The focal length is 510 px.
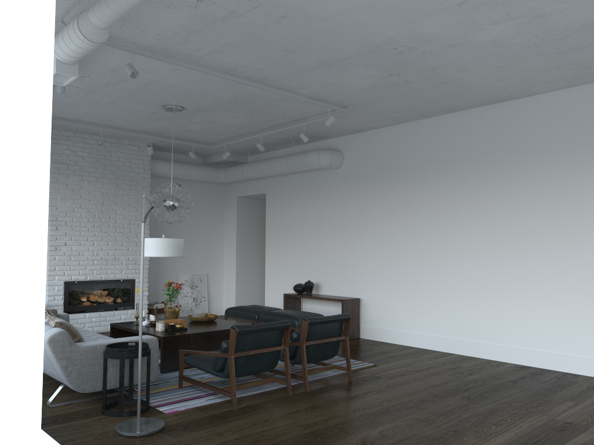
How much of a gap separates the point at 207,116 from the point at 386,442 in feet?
16.7

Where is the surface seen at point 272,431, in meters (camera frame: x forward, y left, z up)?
(3.81, 0.18, -1.55)

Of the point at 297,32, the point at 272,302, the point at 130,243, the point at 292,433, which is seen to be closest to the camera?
the point at 292,433

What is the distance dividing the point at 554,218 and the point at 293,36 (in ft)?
12.1

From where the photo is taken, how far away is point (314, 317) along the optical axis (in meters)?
5.02

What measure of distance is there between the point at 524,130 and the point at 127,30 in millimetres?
4619

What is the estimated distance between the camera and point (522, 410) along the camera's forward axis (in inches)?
172

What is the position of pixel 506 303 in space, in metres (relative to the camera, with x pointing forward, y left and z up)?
(6.31, -2.57, -1.00)

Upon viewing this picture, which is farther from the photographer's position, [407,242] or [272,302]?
[272,302]

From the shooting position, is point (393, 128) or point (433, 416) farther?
point (393, 128)

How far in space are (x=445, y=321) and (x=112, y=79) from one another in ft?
16.8

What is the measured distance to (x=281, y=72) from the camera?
545 centimetres

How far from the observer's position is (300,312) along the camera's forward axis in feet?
23.9

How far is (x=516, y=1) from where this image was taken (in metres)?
3.87

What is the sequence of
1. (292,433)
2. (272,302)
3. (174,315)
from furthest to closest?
(272,302)
(174,315)
(292,433)

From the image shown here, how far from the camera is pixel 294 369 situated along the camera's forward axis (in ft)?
18.8

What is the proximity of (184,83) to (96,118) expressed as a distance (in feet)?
7.47

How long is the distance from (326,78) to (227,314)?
4.09 meters

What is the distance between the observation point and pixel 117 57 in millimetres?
5035

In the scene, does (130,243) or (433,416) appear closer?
(433,416)

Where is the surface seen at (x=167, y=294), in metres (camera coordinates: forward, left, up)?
(6.55, 1.65, -0.91)

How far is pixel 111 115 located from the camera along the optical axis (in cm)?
723

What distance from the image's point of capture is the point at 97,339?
5.35m
